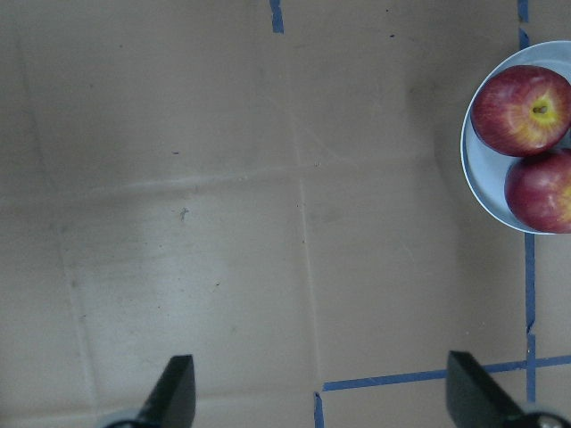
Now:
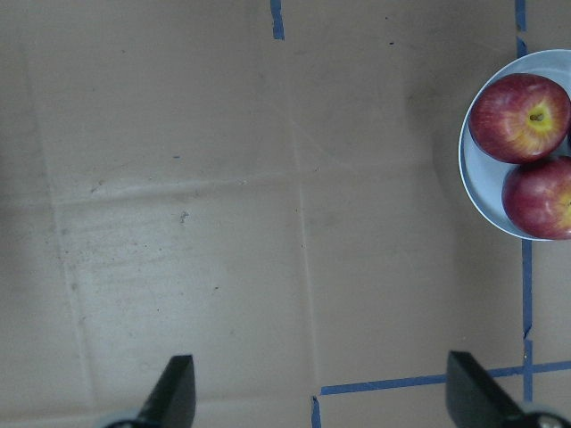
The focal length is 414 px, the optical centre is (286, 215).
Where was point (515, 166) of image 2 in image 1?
[518, 159]
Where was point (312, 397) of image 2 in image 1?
[315, 393]
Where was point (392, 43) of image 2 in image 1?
[392, 35]
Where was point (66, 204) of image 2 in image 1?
[65, 202]
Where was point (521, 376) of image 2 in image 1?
[524, 371]
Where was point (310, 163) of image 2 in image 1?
[311, 158]
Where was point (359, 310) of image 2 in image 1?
[361, 306]
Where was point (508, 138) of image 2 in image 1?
[511, 131]
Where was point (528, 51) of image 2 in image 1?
[530, 42]
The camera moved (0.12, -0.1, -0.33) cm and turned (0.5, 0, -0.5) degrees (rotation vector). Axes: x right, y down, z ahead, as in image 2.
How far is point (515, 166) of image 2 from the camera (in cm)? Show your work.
In image 1: (518, 159)
Lens distortion: small
Corrected for the turn = (518, 159) rotated by (-0.5, 0, 0.5) degrees = (518, 165)
Disparity in x = 518 − 515 = 3 px, too small to triangulate
Estimated depth ≈ 40.7 cm
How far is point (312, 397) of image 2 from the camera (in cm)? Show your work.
In image 1: (315, 393)
Lens distortion: small
Corrected for the turn = (315, 393) rotated by (-0.5, 0, 0.5) degrees = (314, 398)
Disparity in x = 314 − 312 = 2 px, too small to triangulate
Estimated depth ≈ 46.1 cm
